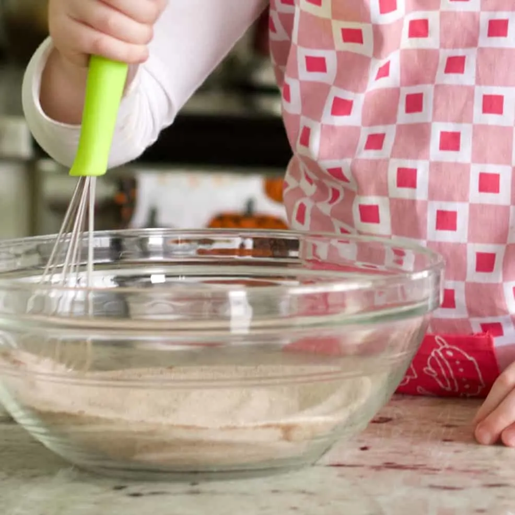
**Can u tell how long the bowl base is
I need it in centimetres.**
About 10.8 centimeters

**How far away does the green whisk handle sit from the point where this was shot? I need it in centimetres.**
About 68.0 centimeters

